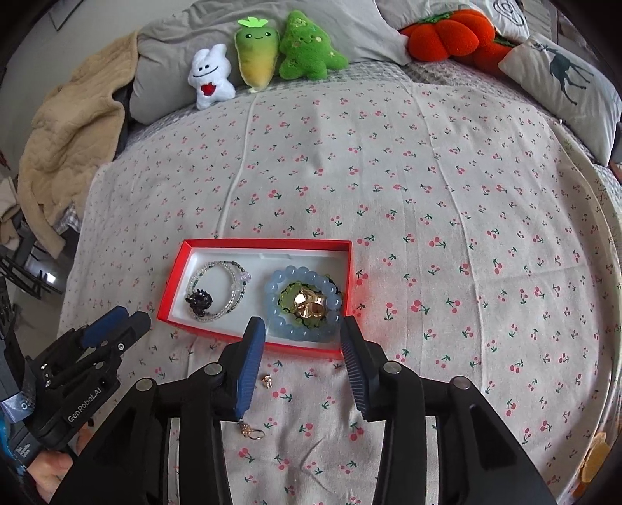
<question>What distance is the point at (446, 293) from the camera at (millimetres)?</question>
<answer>about 201 mm</answer>
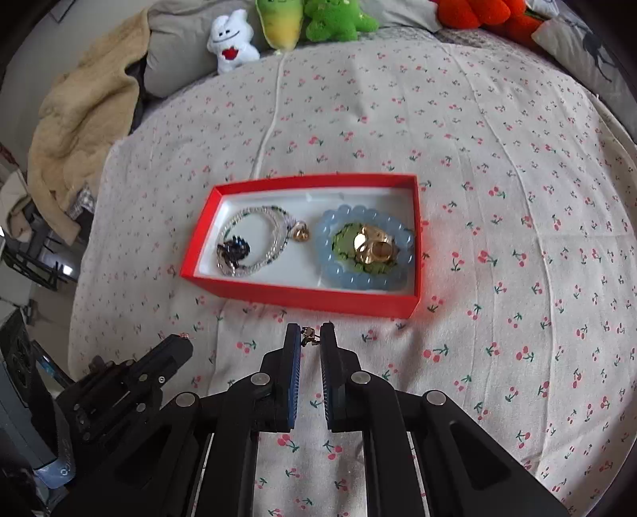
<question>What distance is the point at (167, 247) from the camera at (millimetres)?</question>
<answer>about 267 mm</answer>
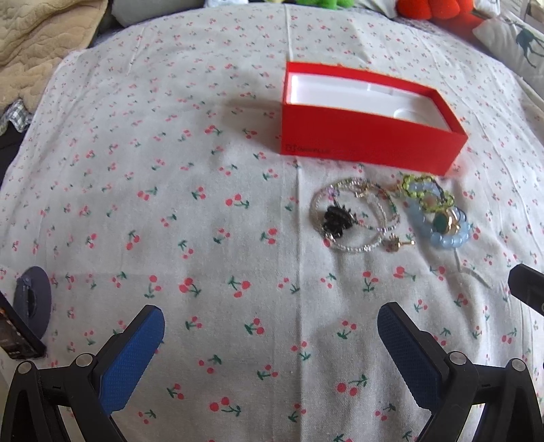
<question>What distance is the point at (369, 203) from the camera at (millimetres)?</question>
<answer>about 201 mm</answer>
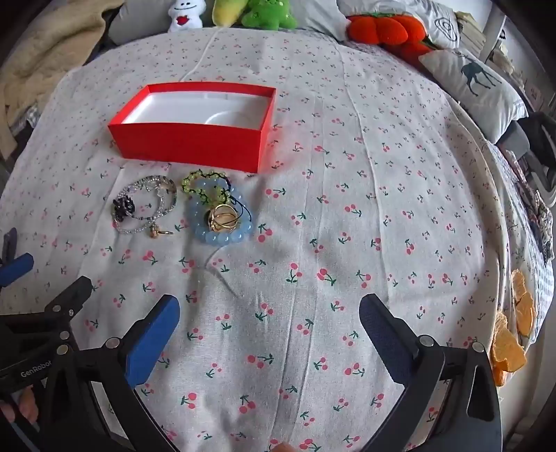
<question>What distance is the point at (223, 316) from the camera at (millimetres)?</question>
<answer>about 149 mm</answer>
